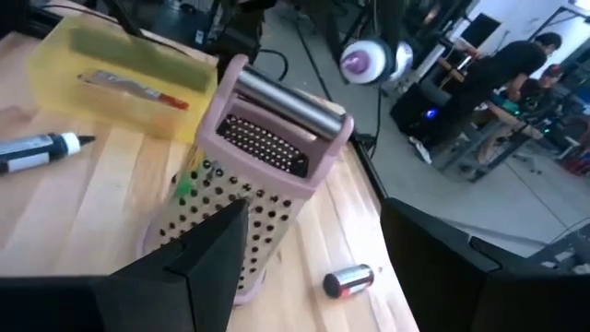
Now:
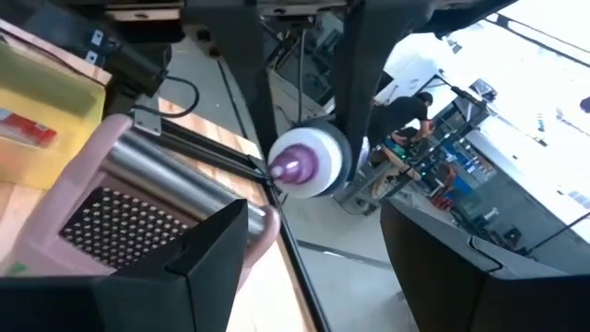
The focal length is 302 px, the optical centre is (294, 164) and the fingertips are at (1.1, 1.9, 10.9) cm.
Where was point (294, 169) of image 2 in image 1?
[355, 61]
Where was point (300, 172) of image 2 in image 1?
[358, 64]
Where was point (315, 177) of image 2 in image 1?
[368, 69]
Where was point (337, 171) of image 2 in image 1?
[381, 66]
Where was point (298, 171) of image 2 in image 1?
[357, 62]
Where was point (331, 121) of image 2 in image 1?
[380, 36]
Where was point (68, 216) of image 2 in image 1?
[220, 120]
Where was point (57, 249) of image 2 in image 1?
[217, 139]
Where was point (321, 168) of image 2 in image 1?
[371, 63]
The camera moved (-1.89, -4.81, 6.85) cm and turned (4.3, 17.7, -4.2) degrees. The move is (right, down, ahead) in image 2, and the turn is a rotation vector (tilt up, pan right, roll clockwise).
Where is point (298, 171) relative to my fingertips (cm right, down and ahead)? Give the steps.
Match in image 1: (357, 62)
Lens distortion: small
With the camera's turn undone = (357, 62) rotated by (-4.3, -17.7, 4.2) degrees = (269, 90)
Shift in y = 90 − 171 = -81 px
Pixels from centre = 90 − 164 = -74 px
Depth = (focal length × move down − pixels from centre × move ahead) / shift = (302 × (-4.81) − (-74) × 6.85) / (-81) = (-1452.62 − (-506.9)) / (-81) = -945.72 / (-81) = 11.7 cm
Right of the camera = (x − centre x) × depth / focal length = (298 − 294) × 11.7 / 302 = 0.2 cm
Down from the camera = (y − centre y) × depth / focal length = (171 − 164) × 11.7 / 302 = 0.3 cm
From the fingertips = (right, down, depth) − fingertips = (0.2, 0.3, 11.7) − (1.1, 1.9, 10.9) = (-0.9, -1.6, 0.8) cm
Between the fingers? maybe
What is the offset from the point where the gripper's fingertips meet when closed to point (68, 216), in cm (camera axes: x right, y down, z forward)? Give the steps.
Match in image 1: (220, 120)
Lens distortion: small
With the camera's turn undone = (220, 120) rotated by (-4.3, -17.7, 4.2) degrees = (114, 129)
Shift in y = 129 − 216 = -87 px
Pixels from centre = 129 − 164 = -35 px
Depth = (focal length × move down − pixels from centre × move ahead) / shift = (302 × (-4.81) − (-35) × 6.85) / (-87) = (-1452.62 − (-239.75)) / (-87) = -1212.87 / (-87) = 13.9 cm
Right of the camera = (x − centre x) × depth / focal length = (68 − 294) × 13.9 / 302 = -10.4 cm
Down from the camera = (y − centre y) × depth / focal length = (216 − 164) × 13.9 / 302 = 2.4 cm
From the fingertips = (right, down, depth) − fingertips = (-10.4, 2.4, 13.9) − (1.1, 1.9, 10.9) = (-11.5, 0.5, 3.0) cm
Between the fingers? no
